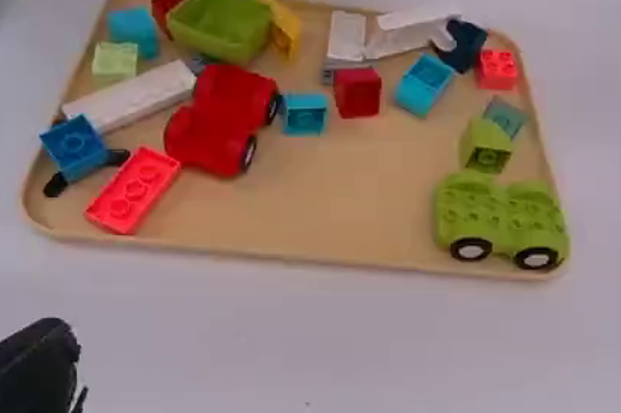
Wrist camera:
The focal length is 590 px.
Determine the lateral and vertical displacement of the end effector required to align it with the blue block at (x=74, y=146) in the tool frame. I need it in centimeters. left 18.9 cm; down 10.7 cm
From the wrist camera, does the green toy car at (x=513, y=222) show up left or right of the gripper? right
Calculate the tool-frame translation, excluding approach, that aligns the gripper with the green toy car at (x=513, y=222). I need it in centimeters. right 10.9 cm; down 16.6 cm
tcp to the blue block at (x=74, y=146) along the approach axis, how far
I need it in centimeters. 27.6 cm
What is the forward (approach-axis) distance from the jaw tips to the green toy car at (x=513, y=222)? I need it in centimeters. 27.8 cm
